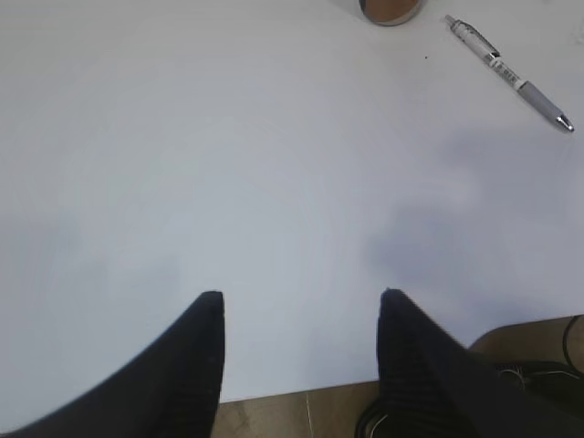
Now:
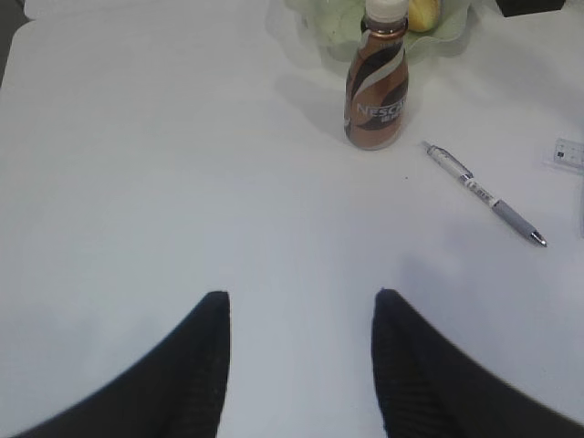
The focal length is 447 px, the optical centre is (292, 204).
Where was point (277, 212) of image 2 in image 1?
[284, 96]
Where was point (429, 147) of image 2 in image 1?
[453, 22]
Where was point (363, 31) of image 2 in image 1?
out of view
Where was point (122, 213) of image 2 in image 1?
[118, 97]
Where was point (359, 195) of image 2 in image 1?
[373, 77]
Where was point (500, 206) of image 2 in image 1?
[527, 88]
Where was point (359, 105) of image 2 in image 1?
out of view
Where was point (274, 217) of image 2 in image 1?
[280, 102]
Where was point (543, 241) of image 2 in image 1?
[570, 126]
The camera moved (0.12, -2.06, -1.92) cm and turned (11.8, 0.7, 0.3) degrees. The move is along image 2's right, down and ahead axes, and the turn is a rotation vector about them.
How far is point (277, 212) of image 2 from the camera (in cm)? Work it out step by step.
Match in image 1: (284, 96)
Lens distortion: small
Corrected for the turn = (284, 96) rotated by (-11.8, -0.7, -0.3) degrees = (278, 190)
Disparity in y = 190 − 212 = -22 px
Pixels from centre = 190 − 204 = -14 px
Depth = (focal length × move down − pixels from centre × move ahead) ÷ disparity = (447 × (-2.06) − (-14) × (-1.92)) ÷ (-22) = (-920.82 − 26.88) ÷ (-22) = -947.7 ÷ (-22) = 43.1 cm
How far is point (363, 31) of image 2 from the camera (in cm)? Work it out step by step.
Match in image 1: out of view, so can't triangulate
Depth by eye ≈ 35.9 cm
